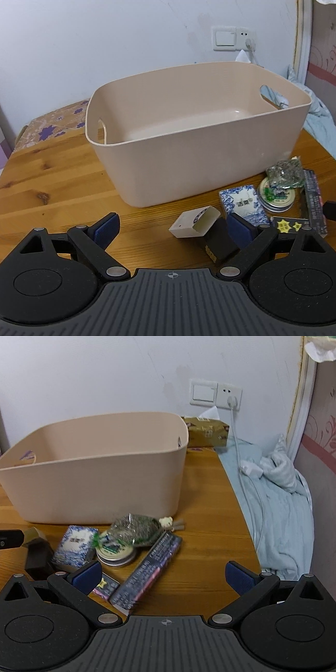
What is the true 3D distance from the beige bin at x=200, y=145 to the wooden table at x=44, y=186? Tell me briefly.
Straight line: 0.294 m.

What is the true 3D distance from point x=256, y=50 to point x=20, y=106? Tell me briefly.
Straight line: 0.878 m.

What is the true 3D distance from point x=219, y=98 to point x=77, y=118? Tell me briefly.
Straight line: 0.370 m.

What is the true 3D distance from point x=136, y=228 to point x=90, y=135? Tell me briefly.
Straight line: 0.126 m.

is the beige bin at x=200, y=145 more distant from the lens than the wooden table at x=44, y=186
no

